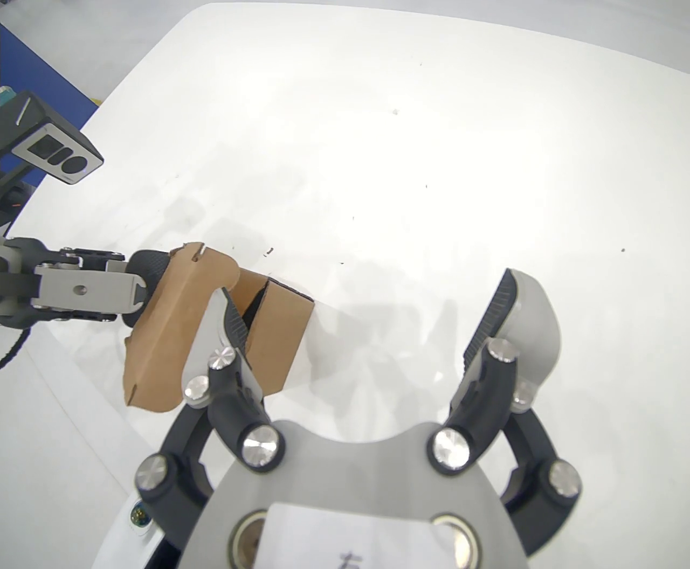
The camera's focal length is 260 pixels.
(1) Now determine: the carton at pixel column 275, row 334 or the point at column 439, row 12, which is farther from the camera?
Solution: point at column 439, row 12
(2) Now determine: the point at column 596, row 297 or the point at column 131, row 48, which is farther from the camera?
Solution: point at column 131, row 48
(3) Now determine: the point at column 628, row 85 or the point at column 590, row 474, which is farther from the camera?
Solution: point at column 628, row 85
